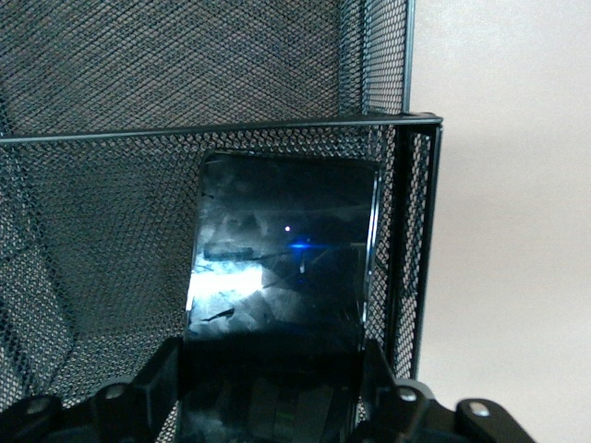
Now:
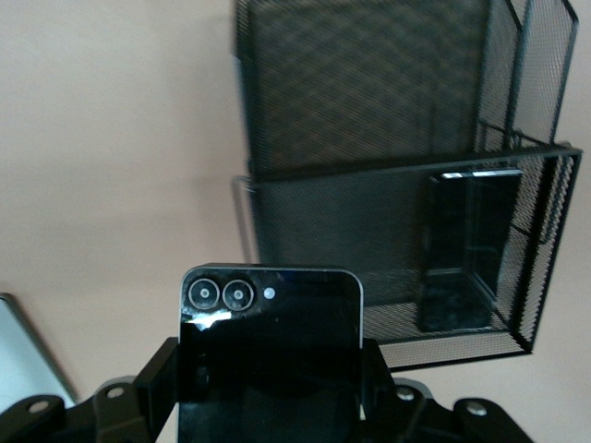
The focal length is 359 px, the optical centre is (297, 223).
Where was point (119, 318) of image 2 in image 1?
out of view
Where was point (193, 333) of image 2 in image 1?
moved
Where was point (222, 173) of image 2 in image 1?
out of view
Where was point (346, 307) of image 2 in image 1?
moved
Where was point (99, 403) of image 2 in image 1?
on the gripper
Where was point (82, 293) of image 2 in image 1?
out of view
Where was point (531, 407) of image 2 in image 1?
out of view
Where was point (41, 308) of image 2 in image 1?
out of view
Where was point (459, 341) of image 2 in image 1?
out of view
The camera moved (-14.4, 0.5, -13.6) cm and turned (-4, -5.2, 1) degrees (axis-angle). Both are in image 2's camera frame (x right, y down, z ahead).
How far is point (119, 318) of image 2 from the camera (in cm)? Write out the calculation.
In image 1: out of view, so can't triangulate
Estimated depth ~ 48.1 cm
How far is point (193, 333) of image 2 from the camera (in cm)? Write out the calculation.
In image 1: it moved, so can't triangulate
Estimated depth ~ 14.7 cm
